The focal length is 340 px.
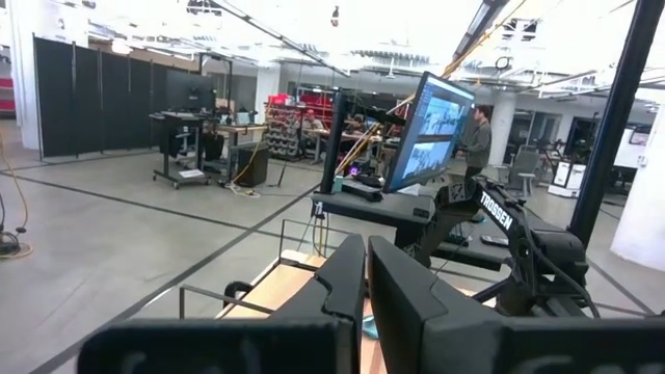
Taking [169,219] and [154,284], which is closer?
[154,284]

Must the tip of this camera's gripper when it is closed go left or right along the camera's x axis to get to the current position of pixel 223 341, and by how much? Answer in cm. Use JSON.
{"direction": "left", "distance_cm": 2.2}

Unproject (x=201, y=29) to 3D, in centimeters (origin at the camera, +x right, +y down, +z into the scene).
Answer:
(-197.6, -236.2, 490.2)

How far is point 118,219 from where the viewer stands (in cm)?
300.1

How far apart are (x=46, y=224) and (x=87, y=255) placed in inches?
28.59

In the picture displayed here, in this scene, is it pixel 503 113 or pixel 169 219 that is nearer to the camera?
pixel 169 219

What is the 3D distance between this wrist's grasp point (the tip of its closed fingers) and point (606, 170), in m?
0.76

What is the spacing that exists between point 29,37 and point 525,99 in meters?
6.54

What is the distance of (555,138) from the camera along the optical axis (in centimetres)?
482.6

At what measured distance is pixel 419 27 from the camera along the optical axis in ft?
14.95

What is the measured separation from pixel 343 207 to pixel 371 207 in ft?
0.39

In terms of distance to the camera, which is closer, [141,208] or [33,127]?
[141,208]

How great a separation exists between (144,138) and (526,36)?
5742 mm

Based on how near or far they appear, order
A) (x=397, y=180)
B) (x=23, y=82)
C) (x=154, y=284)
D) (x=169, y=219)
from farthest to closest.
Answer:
1. (x=23, y=82)
2. (x=169, y=219)
3. (x=154, y=284)
4. (x=397, y=180)

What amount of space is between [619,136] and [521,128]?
15.762 ft

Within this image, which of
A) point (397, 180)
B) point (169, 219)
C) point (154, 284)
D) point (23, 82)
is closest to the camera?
point (397, 180)

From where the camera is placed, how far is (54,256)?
7.574ft

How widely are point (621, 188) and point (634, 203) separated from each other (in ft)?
6.32

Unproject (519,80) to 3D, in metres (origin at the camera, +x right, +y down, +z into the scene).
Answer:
(2.576, -1.545, 4.690)

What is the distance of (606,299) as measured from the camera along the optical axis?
2471 mm

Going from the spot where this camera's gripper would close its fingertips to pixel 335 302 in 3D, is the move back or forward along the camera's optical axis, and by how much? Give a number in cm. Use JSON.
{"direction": "back", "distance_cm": 4.7}

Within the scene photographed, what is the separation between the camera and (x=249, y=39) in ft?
16.24

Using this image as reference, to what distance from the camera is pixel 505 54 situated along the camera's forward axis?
15.062ft

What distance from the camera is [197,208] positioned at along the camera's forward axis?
3496 millimetres

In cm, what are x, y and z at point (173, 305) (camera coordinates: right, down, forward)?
(-96.1, 68.3, 197.4)

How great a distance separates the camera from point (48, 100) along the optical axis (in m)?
4.18

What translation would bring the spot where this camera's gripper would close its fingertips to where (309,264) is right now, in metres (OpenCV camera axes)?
(-0.091, 0.206, 0.915)
